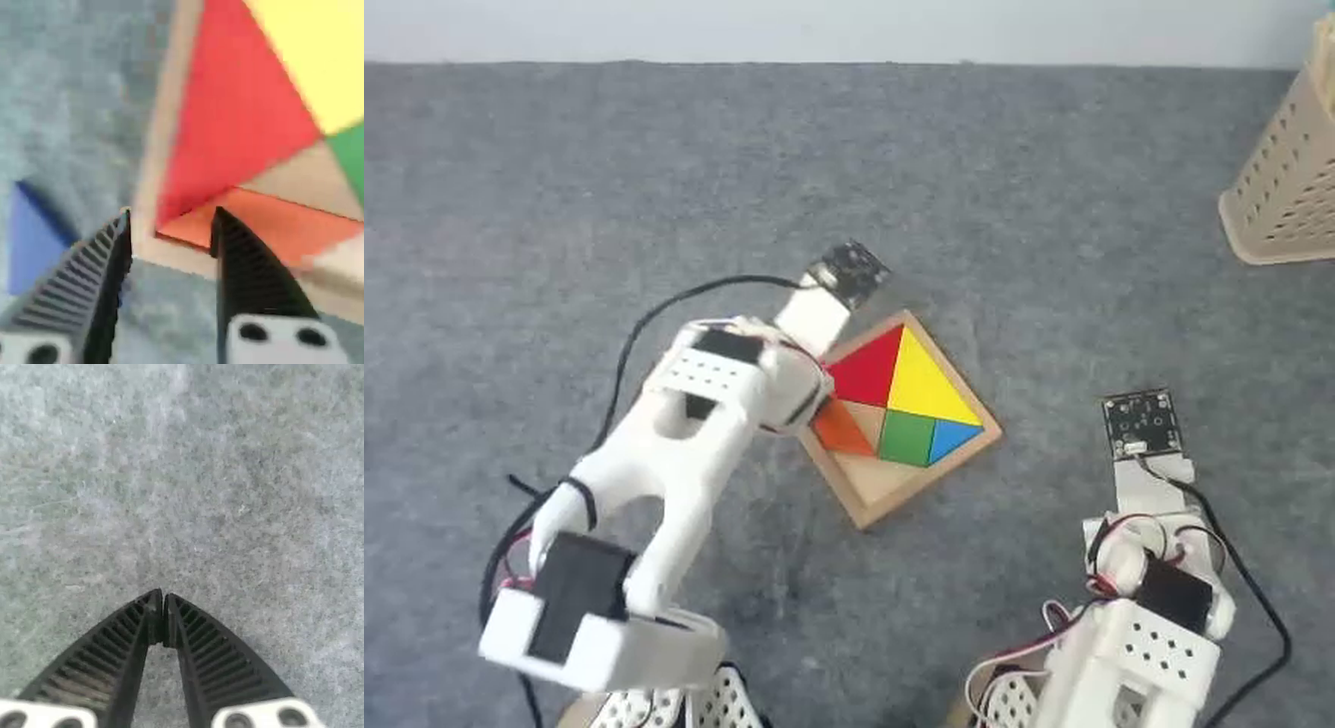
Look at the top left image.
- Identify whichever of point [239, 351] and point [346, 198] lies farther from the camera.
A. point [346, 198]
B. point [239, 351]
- A
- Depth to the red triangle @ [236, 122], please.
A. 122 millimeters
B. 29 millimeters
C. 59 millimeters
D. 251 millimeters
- A
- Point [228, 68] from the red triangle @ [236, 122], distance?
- 19 millimeters
